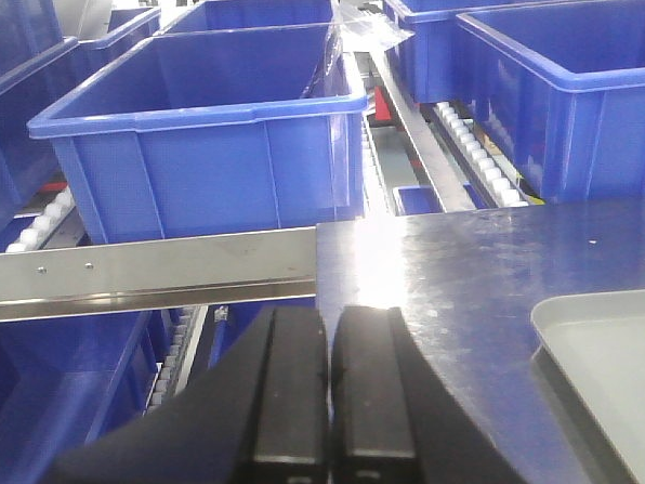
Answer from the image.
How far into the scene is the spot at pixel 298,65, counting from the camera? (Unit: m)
approx. 0.931 m

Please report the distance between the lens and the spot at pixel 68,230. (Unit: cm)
approx. 67.6 cm

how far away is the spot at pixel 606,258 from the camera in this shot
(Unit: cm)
approx. 48.2 cm

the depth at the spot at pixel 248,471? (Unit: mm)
approx. 73 mm

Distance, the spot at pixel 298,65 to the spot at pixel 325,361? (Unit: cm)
approx. 89.5 cm

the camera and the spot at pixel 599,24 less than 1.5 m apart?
yes

